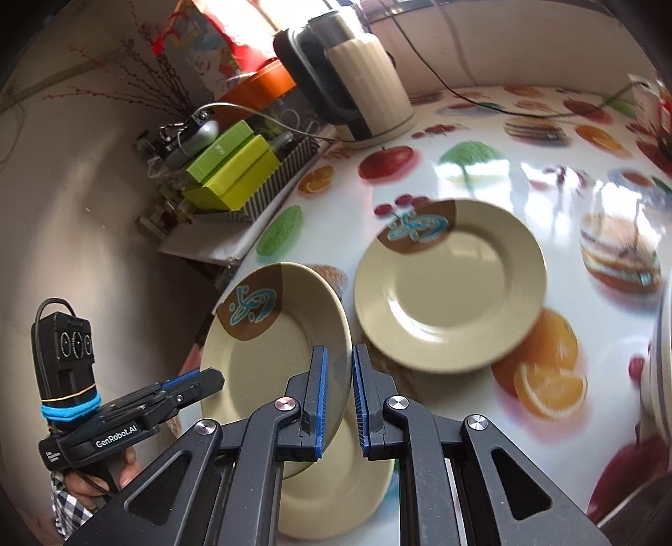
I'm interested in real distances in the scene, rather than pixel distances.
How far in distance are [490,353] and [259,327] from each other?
0.156 meters

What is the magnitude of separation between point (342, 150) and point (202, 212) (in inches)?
16.41

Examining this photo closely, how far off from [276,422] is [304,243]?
0.259 meters

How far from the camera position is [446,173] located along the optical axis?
253 millimetres

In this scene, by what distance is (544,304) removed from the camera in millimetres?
136

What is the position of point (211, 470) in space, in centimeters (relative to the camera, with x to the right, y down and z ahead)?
(-3.5, 5.2, 5.2)

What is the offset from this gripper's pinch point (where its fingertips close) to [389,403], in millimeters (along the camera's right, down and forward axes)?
(17, 4, -48)

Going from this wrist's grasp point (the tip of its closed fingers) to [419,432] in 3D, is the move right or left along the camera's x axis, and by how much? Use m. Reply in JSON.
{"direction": "right", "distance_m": 0.024}

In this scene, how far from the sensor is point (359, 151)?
14.98 inches

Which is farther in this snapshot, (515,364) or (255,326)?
(255,326)

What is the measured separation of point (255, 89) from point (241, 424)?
56.6cm

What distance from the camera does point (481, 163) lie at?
23.4cm

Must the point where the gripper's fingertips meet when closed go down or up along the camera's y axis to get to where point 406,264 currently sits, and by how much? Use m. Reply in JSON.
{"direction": "up", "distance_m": 0.054}

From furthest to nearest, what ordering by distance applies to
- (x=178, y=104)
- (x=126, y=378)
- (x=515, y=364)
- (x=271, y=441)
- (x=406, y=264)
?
(x=126, y=378) → (x=178, y=104) → (x=406, y=264) → (x=515, y=364) → (x=271, y=441)

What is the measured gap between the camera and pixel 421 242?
20.8 cm

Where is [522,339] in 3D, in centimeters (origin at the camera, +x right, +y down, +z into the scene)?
(12.3, 3.6, 13.5)

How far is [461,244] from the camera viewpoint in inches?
7.38

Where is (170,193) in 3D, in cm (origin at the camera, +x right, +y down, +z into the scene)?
(-54.8, -30.6, 69.4)

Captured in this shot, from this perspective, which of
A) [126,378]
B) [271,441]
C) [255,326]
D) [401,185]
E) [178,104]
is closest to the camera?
[271,441]

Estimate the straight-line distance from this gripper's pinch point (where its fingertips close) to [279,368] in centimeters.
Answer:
5.1

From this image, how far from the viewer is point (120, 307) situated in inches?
29.89

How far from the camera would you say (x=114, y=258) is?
2.380ft

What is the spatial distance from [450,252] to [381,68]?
306mm

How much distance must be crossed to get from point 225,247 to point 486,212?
0.415 metres

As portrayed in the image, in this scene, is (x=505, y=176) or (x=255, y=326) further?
(x=505, y=176)

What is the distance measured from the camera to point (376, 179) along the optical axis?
309 mm

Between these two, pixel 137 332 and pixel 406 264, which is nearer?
pixel 406 264
